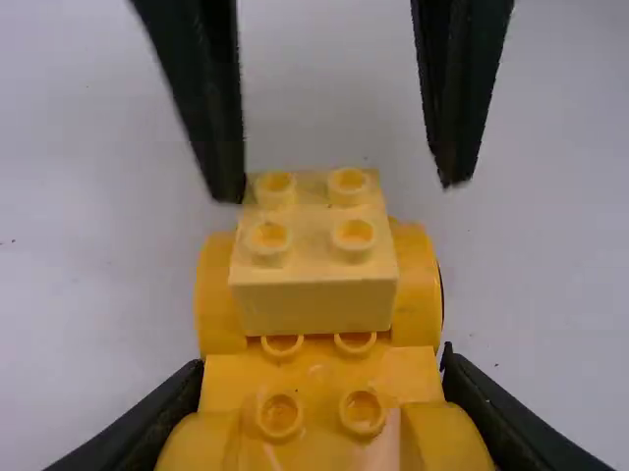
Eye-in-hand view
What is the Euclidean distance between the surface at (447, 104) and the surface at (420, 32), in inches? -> about 1.2 inches
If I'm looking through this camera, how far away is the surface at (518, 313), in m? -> about 0.114 metres
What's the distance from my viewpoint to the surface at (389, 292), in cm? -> about 7.4 centimetres
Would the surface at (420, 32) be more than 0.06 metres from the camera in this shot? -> yes
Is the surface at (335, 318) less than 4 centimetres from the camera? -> no
